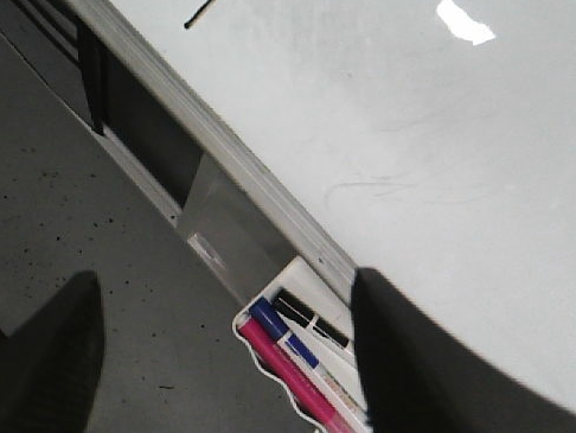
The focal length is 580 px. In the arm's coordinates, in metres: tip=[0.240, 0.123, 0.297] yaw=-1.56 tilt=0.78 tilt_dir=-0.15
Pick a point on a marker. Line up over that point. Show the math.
Marker: at (264, 313)
Spot straight below the gripper: (142, 399)
Offset right in the picture: about 0.077 m
Offset up in the picture: about 0.046 m
Picture right, in the arm's axes = (cos(yaw), sin(yaw)) = (cos(-1.56), sin(-1.56)) = (0.011, -1.000)
Picture up, in the arm's axes = (-sin(yaw), cos(yaw)) = (1.000, 0.011)
Move = offset right * picture right + offset up * picture up = 0.077 * (0.011, -1.000) + 0.046 * (1.000, 0.011) = (0.047, -0.076) m
New position = tip + move = (0.240, 0.123) + (0.047, -0.076) = (0.287, 0.047) m
Distance to move = sqrt(0.047^2 + (-0.076)^2) = 0.089 m
Lined up already (within 0.02 m)? 0.089 >= 0.02, so no
